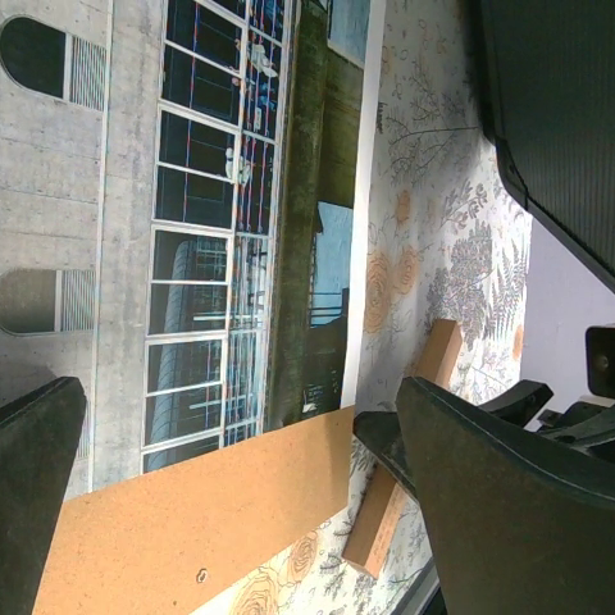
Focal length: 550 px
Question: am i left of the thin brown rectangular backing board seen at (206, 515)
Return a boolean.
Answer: False

